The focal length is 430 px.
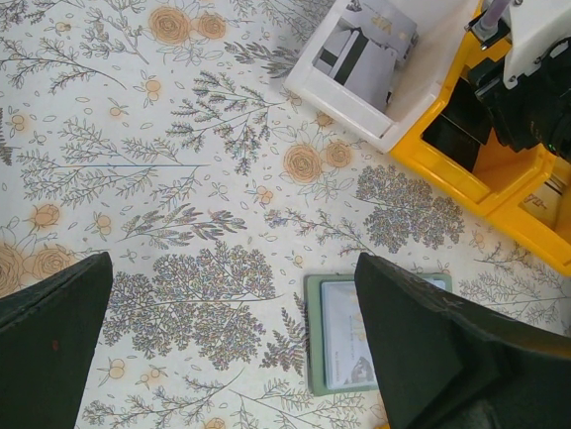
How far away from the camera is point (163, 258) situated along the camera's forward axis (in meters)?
0.35

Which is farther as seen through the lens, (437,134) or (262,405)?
(437,134)

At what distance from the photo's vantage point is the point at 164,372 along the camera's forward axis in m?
0.34

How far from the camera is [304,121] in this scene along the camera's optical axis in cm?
42.5

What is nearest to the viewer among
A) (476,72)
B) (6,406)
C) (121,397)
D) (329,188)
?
(6,406)

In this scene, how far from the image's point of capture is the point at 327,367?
378 mm

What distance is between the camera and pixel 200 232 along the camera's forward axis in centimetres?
36.7

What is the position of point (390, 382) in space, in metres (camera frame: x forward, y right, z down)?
(0.122, 0.029, 0.047)

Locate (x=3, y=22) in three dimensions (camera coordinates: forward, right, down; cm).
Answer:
(33.6, -24.1, -16.4)

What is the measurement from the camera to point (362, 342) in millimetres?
394

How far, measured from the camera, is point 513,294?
1.576 feet

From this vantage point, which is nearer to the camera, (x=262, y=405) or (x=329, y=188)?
(x=262, y=405)

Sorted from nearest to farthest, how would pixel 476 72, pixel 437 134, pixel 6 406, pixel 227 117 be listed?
1. pixel 6 406
2. pixel 476 72
3. pixel 227 117
4. pixel 437 134

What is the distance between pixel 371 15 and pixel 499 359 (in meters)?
0.47

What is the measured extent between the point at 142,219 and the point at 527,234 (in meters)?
0.37

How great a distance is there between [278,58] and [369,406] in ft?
1.12

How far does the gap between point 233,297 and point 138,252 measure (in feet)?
0.29

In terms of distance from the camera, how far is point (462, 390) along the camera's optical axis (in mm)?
84

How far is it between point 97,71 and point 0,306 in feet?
1.06

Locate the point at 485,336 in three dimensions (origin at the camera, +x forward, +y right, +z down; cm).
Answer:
(8.1, 3.6, 2.2)

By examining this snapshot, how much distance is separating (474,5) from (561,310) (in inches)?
13.40

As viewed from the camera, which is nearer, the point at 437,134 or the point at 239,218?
the point at 239,218

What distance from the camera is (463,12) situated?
44.4 cm
